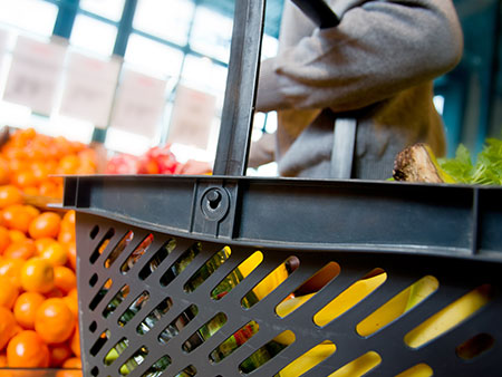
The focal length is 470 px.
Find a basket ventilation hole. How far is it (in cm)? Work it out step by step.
Location: (449, 317)
Edge pixels: (406, 344), (490, 290)
Span in pixels = √((490 - 406)² + (344 - 290)²) = 100 px
True span ≈ 6.1 cm
Distance from the camera = focal length · true span / span in pixels = 470 · 6.1 / 100 = 28.7 cm
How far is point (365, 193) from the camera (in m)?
0.268
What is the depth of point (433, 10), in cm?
65.9
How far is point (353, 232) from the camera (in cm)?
26.9
